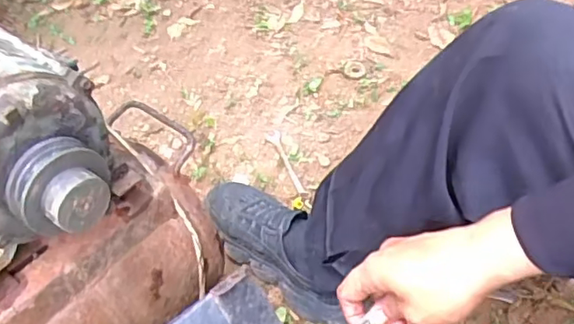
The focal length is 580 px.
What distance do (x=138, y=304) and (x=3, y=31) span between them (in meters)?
0.30

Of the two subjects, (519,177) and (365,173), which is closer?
(519,177)

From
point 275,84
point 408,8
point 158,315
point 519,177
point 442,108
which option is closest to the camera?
point 519,177

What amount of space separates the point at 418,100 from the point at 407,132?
0.03m

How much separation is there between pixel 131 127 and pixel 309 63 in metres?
0.39

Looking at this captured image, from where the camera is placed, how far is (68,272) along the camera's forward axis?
0.55 m

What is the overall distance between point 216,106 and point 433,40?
1.597 ft

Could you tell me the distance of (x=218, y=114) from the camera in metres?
1.12

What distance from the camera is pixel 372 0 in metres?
1.34

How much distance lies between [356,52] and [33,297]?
2.833 ft

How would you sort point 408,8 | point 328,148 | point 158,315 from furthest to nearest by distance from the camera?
1. point 408,8
2. point 328,148
3. point 158,315

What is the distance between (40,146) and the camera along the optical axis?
1.432ft

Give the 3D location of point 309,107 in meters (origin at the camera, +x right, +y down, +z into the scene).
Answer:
(0.044, -0.106, 1.119)

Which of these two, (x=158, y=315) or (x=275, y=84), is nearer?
(x=158, y=315)

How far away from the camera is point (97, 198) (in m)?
0.45

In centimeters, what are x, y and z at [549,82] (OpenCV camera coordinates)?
(19.6, -5.9, 43.3)

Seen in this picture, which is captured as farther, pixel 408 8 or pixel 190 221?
pixel 408 8

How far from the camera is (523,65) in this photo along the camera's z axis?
0.45 m

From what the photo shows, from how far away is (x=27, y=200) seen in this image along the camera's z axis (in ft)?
1.40

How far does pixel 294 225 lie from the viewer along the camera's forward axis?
31.67 inches

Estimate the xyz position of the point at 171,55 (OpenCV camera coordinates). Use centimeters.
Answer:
(-24.6, -22.6, 123.4)

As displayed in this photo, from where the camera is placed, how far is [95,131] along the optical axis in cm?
48.6

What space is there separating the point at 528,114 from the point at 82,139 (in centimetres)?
35.5
